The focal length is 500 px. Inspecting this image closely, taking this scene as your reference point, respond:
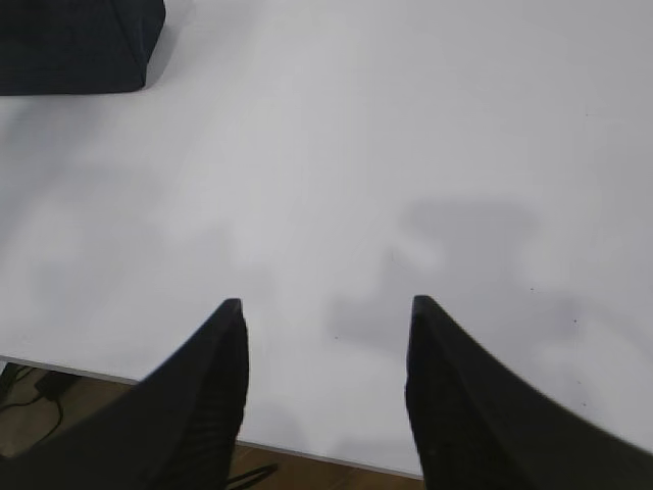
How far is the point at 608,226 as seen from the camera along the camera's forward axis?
392 mm

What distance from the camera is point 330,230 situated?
40.7cm

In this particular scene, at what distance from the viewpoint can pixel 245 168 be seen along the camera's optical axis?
44.7cm

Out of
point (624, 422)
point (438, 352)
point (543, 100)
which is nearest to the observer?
point (438, 352)

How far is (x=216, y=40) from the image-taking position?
550 millimetres

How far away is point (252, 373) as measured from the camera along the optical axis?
349 mm

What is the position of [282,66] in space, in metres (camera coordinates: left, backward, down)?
(0.049, -0.520, -0.166)

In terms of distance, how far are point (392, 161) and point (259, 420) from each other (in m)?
0.24

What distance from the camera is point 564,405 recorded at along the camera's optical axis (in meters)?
0.32

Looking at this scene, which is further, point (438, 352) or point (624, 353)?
point (624, 353)

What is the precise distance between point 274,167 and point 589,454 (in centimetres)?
40.1

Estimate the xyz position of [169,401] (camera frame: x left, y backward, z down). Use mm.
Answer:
(24, -76, 26)

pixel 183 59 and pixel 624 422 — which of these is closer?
pixel 624 422

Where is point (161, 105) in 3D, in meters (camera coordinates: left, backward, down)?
(0.165, -0.498, -0.120)

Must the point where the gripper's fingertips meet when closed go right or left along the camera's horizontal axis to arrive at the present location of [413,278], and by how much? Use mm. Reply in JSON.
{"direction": "right", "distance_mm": 65}

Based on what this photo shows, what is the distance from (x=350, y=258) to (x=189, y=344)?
0.986ft

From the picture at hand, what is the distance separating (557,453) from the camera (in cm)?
6.2

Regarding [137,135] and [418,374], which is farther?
[137,135]

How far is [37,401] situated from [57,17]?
34.86 inches

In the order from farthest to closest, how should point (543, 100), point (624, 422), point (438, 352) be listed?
point (543, 100) → point (624, 422) → point (438, 352)

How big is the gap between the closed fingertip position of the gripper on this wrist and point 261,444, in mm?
238

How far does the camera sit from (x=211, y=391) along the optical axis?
88mm

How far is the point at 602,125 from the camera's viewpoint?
449 millimetres

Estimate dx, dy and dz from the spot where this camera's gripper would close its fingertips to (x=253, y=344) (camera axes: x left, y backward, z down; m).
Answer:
(0.053, -0.238, 0.059)

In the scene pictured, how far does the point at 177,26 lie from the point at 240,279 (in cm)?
33.7

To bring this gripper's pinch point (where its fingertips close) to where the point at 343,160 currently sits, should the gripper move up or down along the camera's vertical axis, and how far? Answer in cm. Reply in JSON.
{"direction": "up", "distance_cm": 8.4}

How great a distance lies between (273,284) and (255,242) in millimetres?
42
